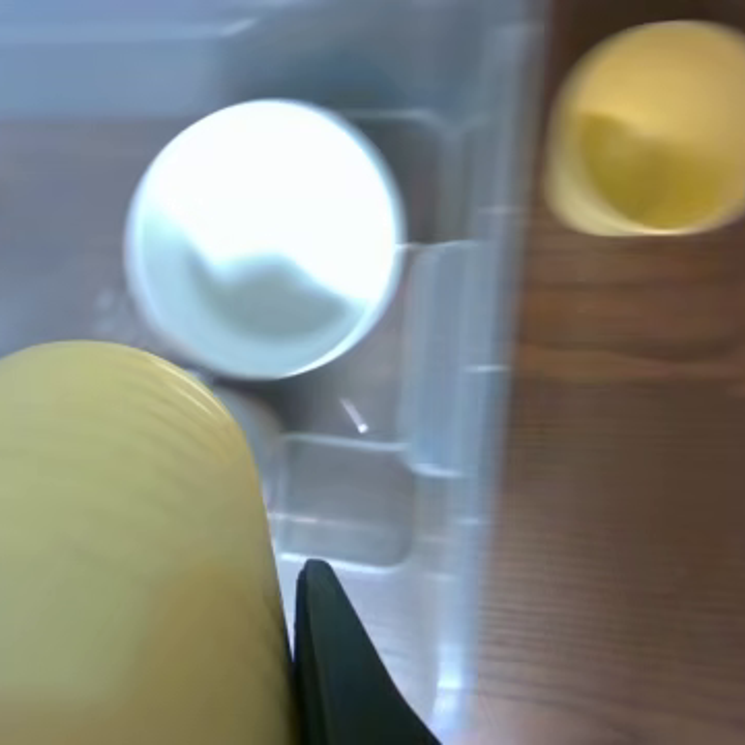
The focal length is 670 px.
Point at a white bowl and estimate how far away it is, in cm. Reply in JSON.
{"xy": [263, 257], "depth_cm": 33.9}
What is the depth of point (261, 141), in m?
0.291
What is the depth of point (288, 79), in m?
0.356
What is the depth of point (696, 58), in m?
0.253
